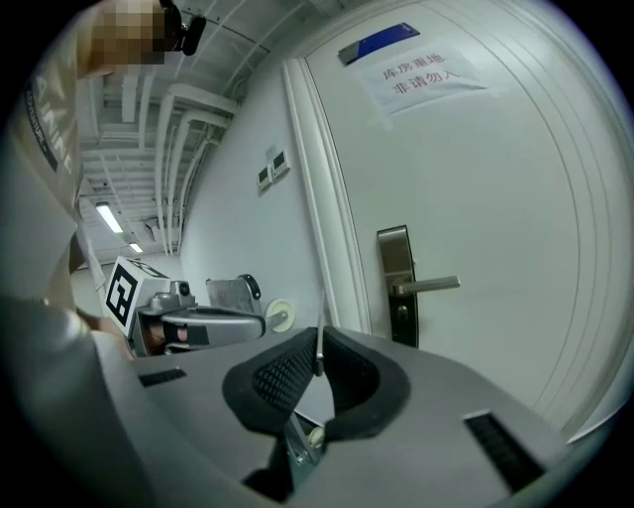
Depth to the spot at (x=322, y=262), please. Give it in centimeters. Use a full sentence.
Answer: Along the camera's viewing axis, the spot at (x=322, y=262) is 42.5 centimeters out.
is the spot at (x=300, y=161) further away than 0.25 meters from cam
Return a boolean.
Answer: true
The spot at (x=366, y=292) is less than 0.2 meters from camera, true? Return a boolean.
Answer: false
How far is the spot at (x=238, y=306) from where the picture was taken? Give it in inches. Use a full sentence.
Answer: In camera coordinates, the spot at (x=238, y=306) has a depth of 18.0 inches.
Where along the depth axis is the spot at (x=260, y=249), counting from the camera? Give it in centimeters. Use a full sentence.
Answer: The spot at (x=260, y=249) is at a depth of 67.2 centimeters.
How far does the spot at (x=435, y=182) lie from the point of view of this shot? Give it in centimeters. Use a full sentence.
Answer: The spot at (x=435, y=182) is at a depth of 25.8 centimeters.
